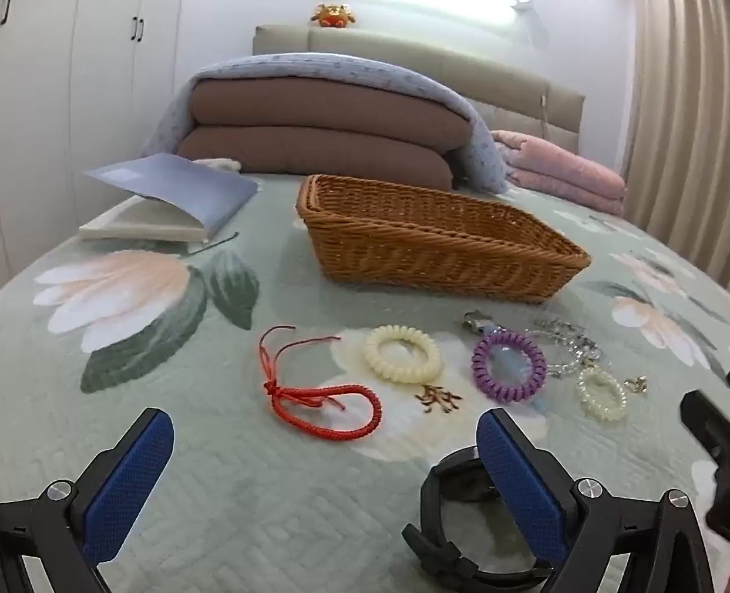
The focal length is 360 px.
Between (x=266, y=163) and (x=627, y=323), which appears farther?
(x=266, y=163)

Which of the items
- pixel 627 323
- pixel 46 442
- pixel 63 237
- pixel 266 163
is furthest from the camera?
pixel 63 237

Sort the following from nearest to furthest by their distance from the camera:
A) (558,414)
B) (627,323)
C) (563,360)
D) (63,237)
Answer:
(558,414) < (563,360) < (627,323) < (63,237)

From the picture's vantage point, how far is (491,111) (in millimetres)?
1680

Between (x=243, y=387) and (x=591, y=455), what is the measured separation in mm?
214

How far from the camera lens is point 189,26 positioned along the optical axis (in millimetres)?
1461

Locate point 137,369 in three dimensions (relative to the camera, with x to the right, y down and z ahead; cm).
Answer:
(-13.5, 4.3, 18.3)

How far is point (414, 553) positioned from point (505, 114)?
6.739 ft

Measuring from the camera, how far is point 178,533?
10.8 centimetres

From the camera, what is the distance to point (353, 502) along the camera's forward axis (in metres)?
0.139

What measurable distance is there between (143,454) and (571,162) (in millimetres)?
1623

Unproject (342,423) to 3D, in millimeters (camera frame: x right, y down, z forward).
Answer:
(-11, 65, 179)

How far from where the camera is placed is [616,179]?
1.281 meters

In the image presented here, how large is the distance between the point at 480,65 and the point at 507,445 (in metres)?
2.027

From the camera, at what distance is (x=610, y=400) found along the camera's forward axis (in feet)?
0.732

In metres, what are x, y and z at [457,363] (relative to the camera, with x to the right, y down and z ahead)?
(0.064, 0.045, 0.241)

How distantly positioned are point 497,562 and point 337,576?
69mm

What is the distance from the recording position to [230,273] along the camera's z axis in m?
0.300

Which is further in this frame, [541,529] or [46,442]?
[46,442]

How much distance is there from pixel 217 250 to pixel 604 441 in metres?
0.369

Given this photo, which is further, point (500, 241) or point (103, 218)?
point (103, 218)

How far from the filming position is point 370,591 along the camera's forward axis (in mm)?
104

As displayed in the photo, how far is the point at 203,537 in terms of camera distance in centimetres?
11.0
